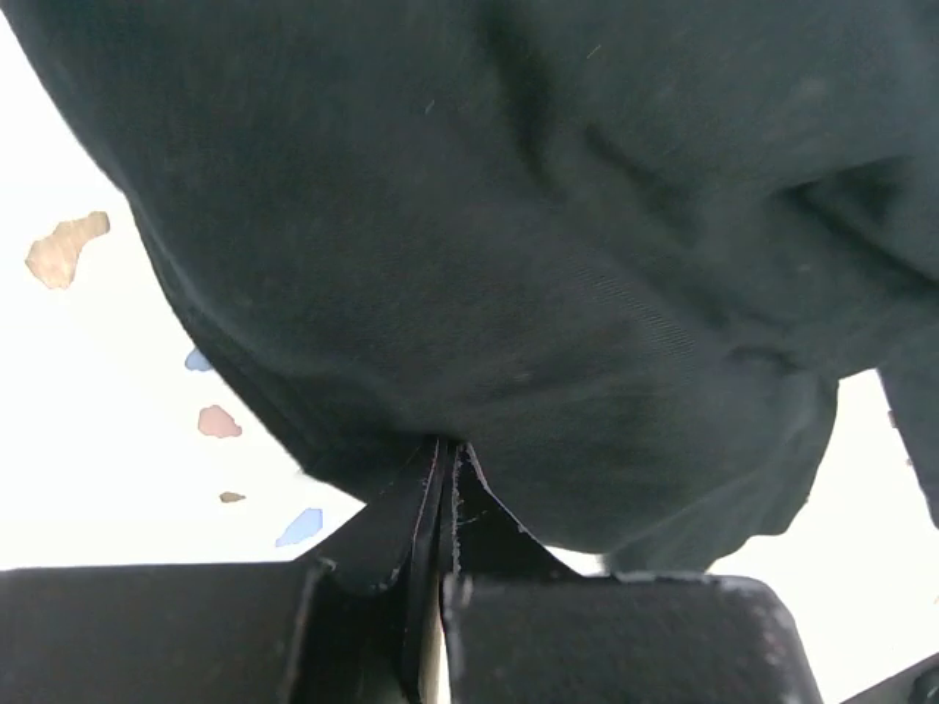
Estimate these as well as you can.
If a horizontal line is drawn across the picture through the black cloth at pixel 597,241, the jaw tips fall below it.
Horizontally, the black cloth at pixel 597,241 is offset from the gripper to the right.
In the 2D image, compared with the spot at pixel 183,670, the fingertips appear higher.
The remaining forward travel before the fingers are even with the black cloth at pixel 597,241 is 1.3 in.
